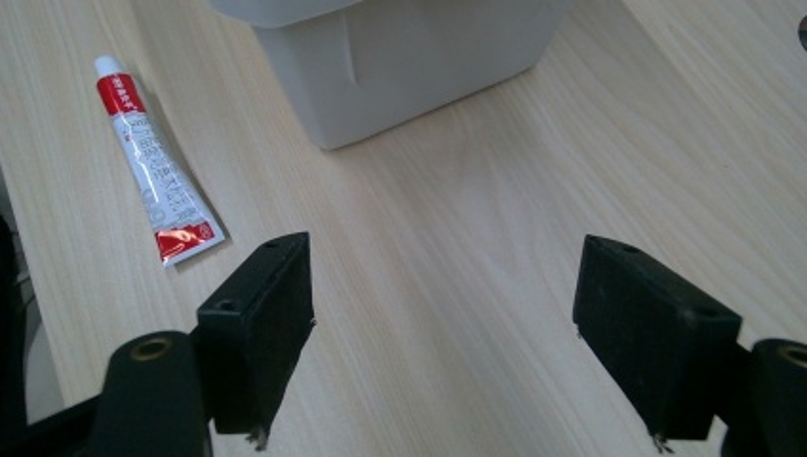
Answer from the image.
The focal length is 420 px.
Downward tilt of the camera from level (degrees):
74
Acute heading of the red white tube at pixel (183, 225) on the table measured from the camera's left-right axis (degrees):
65
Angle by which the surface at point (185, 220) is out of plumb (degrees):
76
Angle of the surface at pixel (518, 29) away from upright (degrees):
3
